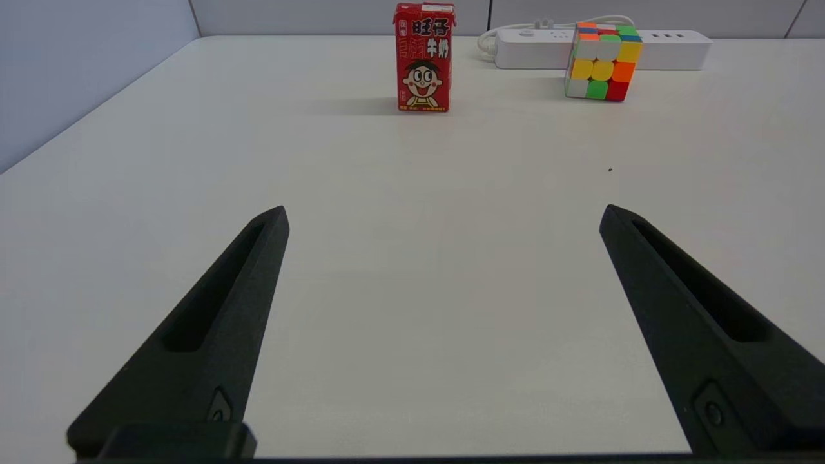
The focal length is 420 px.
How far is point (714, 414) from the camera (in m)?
0.07
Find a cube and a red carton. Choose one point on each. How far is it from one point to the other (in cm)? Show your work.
Cube: pixel (608, 44), depth ≈ 37.9 cm
Red carton: pixel (422, 20), depth ≈ 34.1 cm
Difference across the image ≈ 17.2 cm
Depth difference = 37.9 − 34.1 = 3.8 cm
Distance = √(difference across the image² + depth difference²) = √(17.2² + 3.8²) = 17.6 cm
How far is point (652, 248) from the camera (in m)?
0.10
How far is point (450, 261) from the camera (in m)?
0.24
